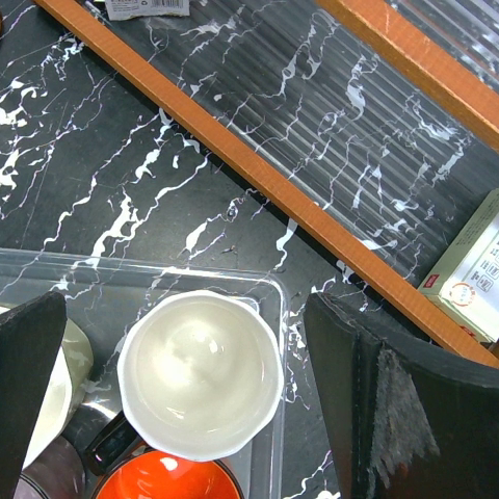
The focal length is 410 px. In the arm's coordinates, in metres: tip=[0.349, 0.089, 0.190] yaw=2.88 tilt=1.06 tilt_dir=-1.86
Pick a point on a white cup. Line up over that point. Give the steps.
White cup: at (169, 358)
Going straight down, the gripper lands at: (181, 308)
Offset right in the image ≈ -0.005 m
Offset up in the image ≈ -0.026 m
Image right, in the arm's axes = (cos(yaw), sin(yaw)) = (cos(2.88), sin(2.88)) = (-0.966, 0.259)
Image up, in the arm's axes = (-sin(yaw), cos(yaw)) = (-0.259, -0.966)
Move = offset right × image right + offset up × image up = -0.005 × (-0.966, 0.259) + (-0.026) × (-0.259, -0.966) = (0.012, 0.024) m
Target = tip + move = (0.349, 0.089) + (0.012, 0.024) = (0.361, 0.113) m
Length of the move = √(0.012² + 0.024²) = 0.027 m
Lined up already (within 0.02 m)? 0.027 ≥ 0.02, so no
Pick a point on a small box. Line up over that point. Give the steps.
Small box: at (481, 281)
Going straight down, the gripper lands at: (181, 308)
Offset right in the image ≈ 0.222 m
Offset up in the image ≈ 0.023 m
Image right, in the arm's axes = (cos(yaw), sin(yaw)) = (cos(2.88), sin(2.88)) = (-0.966, 0.259)
Image up, in the arm's axes = (-sin(yaw), cos(yaw)) = (-0.259, -0.966)
Move = offset right × image right + offset up × image up = 0.222 × (-0.966, 0.259) + 0.023 × (-0.259, -0.966) = (-0.220, 0.035) m
Target = tip + move = (0.349, 0.089) + (-0.220, 0.035) = (0.129, 0.124) m
Length of the move = √((-0.220)² + 0.035²) = 0.223 m
Lined up already (within 0.02 m)? 0.223 ≥ 0.02, so no
